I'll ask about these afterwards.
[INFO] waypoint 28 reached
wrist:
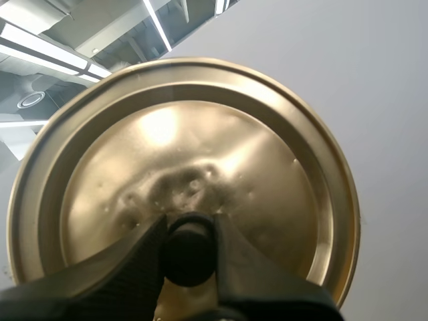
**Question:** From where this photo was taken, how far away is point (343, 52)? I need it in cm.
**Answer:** about 36.8 cm

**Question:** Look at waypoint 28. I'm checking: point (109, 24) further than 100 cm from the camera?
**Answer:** yes

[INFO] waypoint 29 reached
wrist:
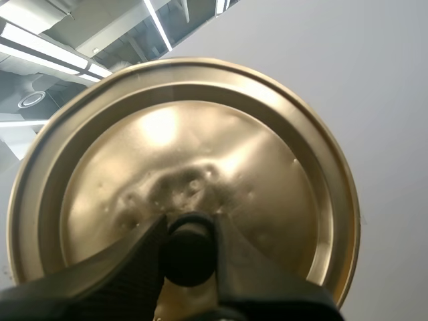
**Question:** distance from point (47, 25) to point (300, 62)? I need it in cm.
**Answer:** about 245.1 cm

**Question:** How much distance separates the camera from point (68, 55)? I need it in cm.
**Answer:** about 119.2 cm

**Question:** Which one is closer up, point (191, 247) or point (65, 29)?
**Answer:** point (191, 247)

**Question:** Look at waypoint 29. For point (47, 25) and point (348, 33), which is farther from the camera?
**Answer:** point (47, 25)

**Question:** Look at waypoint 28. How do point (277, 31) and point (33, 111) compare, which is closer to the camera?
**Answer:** point (277, 31)

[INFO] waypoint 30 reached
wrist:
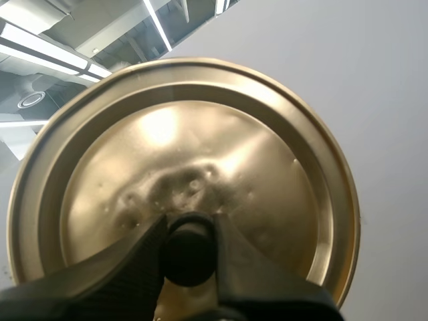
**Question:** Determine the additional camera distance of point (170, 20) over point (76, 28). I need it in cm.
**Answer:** about 38.1 cm

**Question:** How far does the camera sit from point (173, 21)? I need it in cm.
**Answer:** about 268.0 cm

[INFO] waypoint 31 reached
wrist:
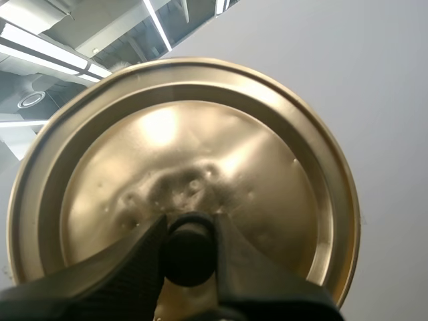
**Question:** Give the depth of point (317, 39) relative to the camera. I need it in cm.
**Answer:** about 37.4 cm

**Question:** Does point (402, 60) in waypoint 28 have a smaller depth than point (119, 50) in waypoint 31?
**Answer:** yes

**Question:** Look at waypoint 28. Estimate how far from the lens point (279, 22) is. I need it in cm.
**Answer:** about 37.8 cm

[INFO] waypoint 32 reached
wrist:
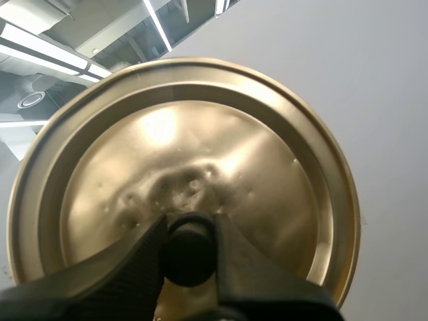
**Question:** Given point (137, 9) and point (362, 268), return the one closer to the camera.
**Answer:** point (362, 268)

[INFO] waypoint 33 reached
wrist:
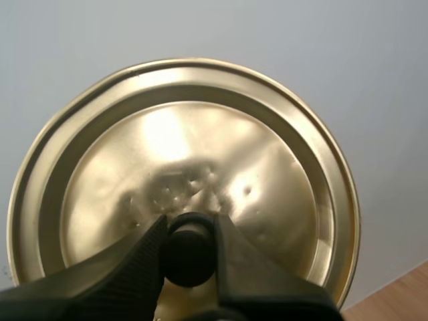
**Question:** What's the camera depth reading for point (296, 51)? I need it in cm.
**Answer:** about 30.5 cm

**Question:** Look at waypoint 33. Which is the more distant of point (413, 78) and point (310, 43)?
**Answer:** point (413, 78)

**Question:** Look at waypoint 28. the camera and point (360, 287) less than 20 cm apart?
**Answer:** no

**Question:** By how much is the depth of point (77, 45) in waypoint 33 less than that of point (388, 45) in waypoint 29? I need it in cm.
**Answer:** 9.8 cm

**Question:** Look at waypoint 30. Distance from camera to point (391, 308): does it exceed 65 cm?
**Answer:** no

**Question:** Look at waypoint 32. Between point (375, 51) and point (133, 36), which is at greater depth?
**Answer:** point (133, 36)

